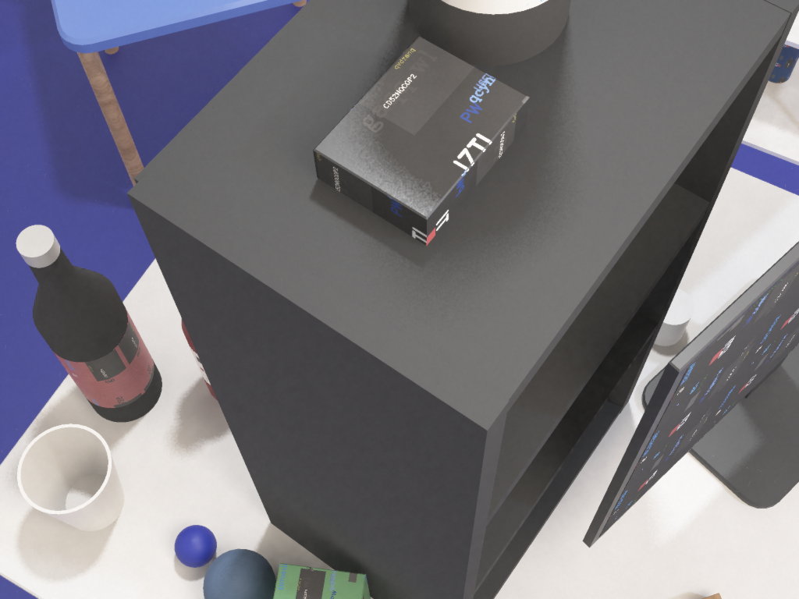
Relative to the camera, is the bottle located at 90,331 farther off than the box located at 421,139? yes
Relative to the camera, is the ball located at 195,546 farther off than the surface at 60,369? no
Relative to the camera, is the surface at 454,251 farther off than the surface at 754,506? no
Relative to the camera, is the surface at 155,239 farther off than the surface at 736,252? no
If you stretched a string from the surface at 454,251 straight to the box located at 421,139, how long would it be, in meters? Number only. 0.057
